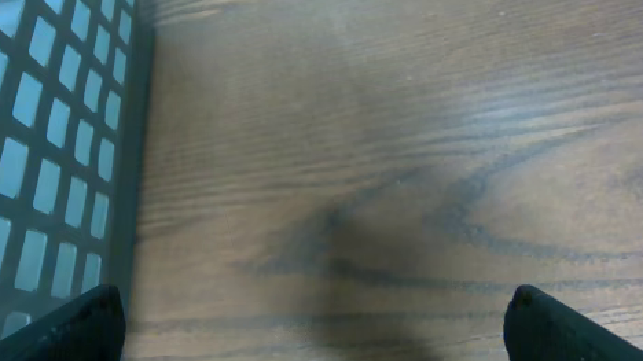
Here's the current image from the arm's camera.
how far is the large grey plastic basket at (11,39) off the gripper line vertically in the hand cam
1.1 inches up.
